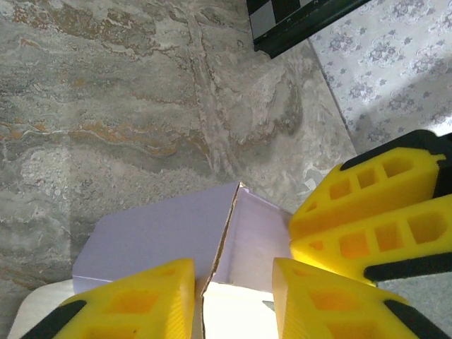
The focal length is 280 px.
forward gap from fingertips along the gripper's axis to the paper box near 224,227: 0.019 m
